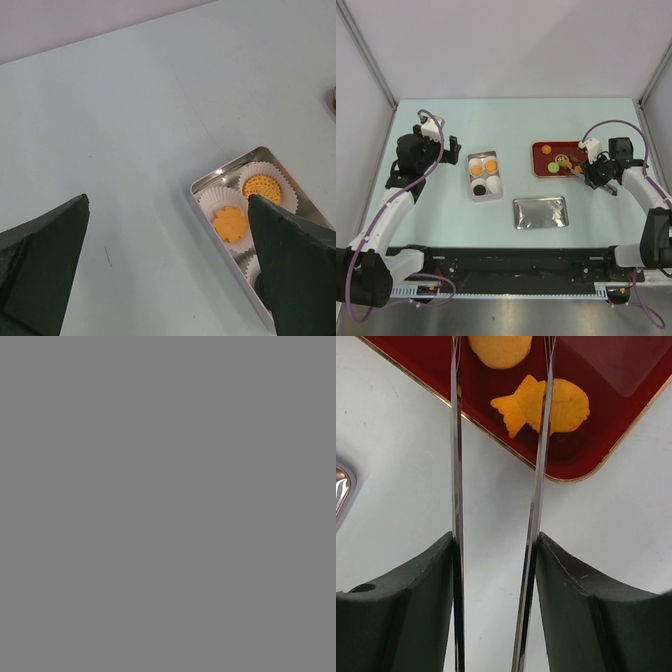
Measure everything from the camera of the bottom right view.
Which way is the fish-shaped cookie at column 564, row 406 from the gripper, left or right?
right
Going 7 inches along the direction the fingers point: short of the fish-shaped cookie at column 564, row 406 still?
nope
